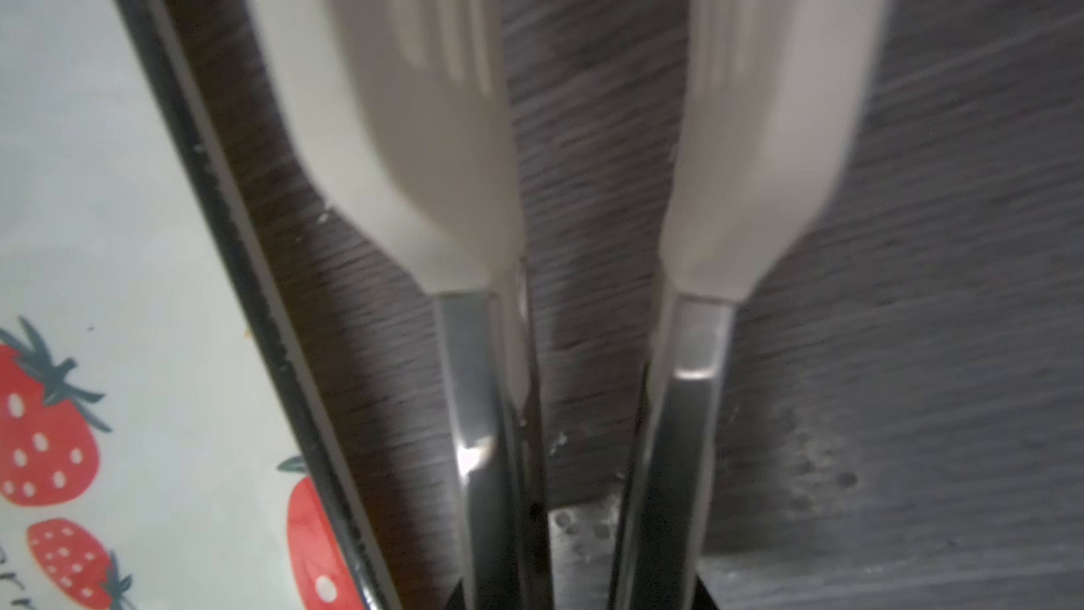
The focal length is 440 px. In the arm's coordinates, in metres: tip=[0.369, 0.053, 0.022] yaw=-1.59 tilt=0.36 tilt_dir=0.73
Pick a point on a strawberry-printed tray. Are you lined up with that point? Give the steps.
Strawberry-printed tray: at (179, 551)
Where the gripper would land: (585, 525)
Offset right in the image ≈ -0.121 m
Offset up in the image ≈ -0.025 m
Image right, in the arm's axes = (cos(yaw), sin(yaw)) = (cos(-1.59), sin(-1.59)) = (-0.019, -1.000)
Image up, in the arm's axes = (-sin(yaw), cos(yaw)) = (1.000, -0.019)
Move = offset right * image right + offset up * image up = -0.121 * (-0.019, -1.000) + (-0.025) * (1.000, -0.019) = (-0.023, 0.121) m
New position = tip + move = (0.369, 0.053) + (-0.023, 0.121) = (0.346, 0.174) m
Length of the move = sqrt((-0.023)^2 + 0.121^2) = 0.123 m
Lined up (within 0.02 m)? 0.123 >= 0.02, so no
